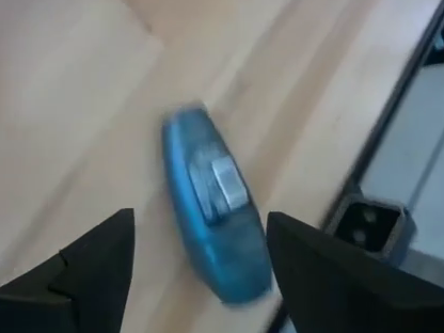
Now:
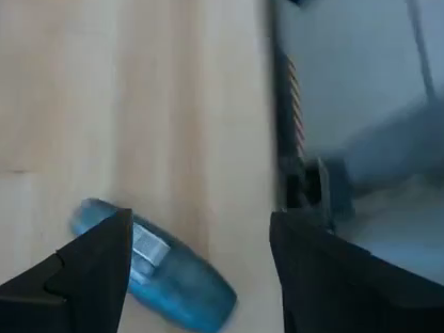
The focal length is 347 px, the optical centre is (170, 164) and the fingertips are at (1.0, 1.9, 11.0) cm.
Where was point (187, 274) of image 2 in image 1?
[247, 241]
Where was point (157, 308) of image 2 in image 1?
[200, 250]
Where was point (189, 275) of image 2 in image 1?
[249, 243]
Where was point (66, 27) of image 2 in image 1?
out of view
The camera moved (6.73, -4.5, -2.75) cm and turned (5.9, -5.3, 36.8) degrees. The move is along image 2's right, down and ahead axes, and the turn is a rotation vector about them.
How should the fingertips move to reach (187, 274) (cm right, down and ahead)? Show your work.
Match in image 1: (247, 241)
Lens distortion: small
Corrected for the turn = (247, 241) rotated by (-5.9, 5.3, -36.8) degrees = (325, 204)
Shift in x = 325 - 187 = 138 px
Pixels from centre = 325 - 170 = 155 px
Depth = (focal length · move right - pixels from centre · move ahead) / shift = (347 · 6.73 - 155 · (-2.75)) / 138 = (2335.31 - (-426.25)) / 138 = 2761.56 / 138 = 20.0 cm
Right of the camera = (x - centre x) · depth / focal length = (187 - 170) · 20.0 / 347 = 1.0 cm
Down from the camera = (y - centre y) · depth / focal length = (274 - 164) · 20.0 / 347 = 6.3 cm
Offset = (right, down, depth) - fingertips = (1.0, 6.3, 20.0) - (1.0, 1.9, 11.0) = (0.0, 4.4, 9.0) cm
Between the fingers? no
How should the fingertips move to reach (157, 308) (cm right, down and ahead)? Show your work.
Match in image 1: (200, 250)
Lens distortion: small
Corrected for the turn = (200, 250) rotated by (-5.9, 5.3, -36.8) degrees = (291, 241)
Shift in x = 291 - 157 = 134 px
Pixels from centre = 291 - 170 = 121 px
Depth = (focal length · move right - pixels from centre · move ahead) / shift = (347 · 6.73 - 121 · (-2.75)) / 134 = (2335.31 - (-332.75)) / 134 = 2668.06 / 134 = 19.9 cm
Right of the camera = (x - centre x) · depth / focal length = (157 - 170) · 19.9 / 347 = -0.7 cm
Down from the camera = (y - centre y) · depth / focal length = (308 - 164) · 19.9 / 347 = 8.3 cm
Offset = (right, down, depth) - fingertips = (-0.7, 8.3, 19.9) - (1.0, 1.9, 11.0) = (-1.7, 6.4, 8.9) cm
Between the fingers? no
